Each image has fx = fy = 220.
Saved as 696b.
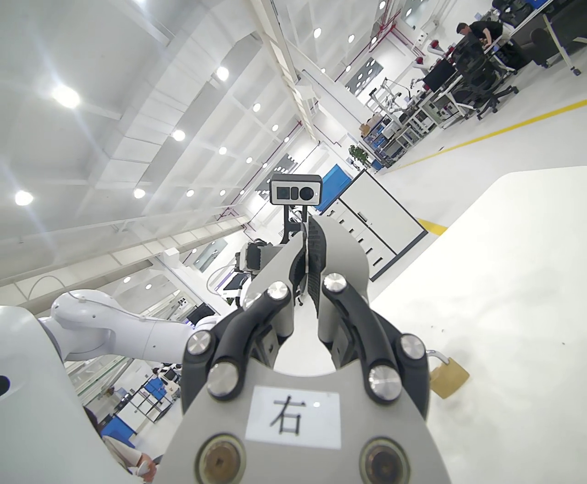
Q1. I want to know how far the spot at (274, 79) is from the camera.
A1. roughly 15.2 ft

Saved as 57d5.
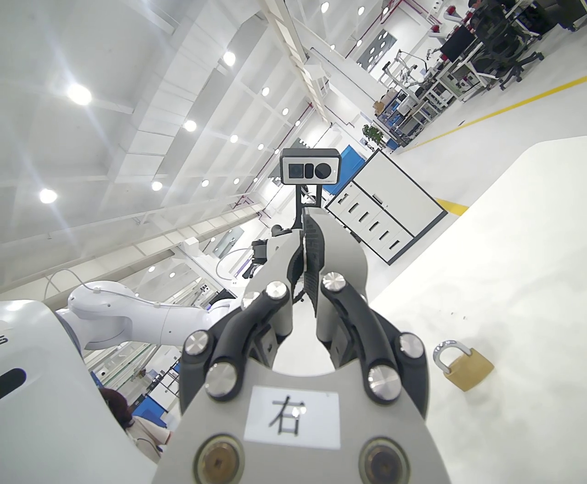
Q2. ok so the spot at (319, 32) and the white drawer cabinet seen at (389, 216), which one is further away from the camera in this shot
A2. the spot at (319, 32)

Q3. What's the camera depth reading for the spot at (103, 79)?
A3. roughly 7.4 ft

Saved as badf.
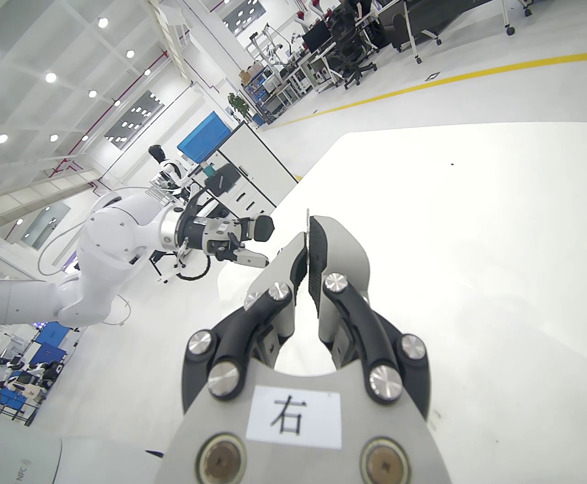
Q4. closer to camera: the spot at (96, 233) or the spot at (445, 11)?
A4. the spot at (96, 233)

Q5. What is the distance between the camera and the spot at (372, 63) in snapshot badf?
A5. roughly 12.9 ft

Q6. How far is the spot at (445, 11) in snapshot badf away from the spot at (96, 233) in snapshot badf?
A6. roughly 12.3 ft

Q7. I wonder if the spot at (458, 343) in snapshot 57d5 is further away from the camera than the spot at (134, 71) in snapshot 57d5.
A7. no

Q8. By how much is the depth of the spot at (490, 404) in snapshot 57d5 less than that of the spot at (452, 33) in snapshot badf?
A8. 7.7 ft

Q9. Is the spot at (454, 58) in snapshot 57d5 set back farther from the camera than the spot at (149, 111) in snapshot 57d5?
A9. yes

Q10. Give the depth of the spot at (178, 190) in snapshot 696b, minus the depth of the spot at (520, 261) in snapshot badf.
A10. 15.1 ft

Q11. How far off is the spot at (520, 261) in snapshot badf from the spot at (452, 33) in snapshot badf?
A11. roughly 12.8 ft

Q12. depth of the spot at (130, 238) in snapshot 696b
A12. roughly 15.1 ft

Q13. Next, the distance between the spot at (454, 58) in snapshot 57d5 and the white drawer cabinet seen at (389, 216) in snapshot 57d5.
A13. roughly 13.0 ft

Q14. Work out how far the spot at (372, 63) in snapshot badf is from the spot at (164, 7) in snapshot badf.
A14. roughly 12.4 ft

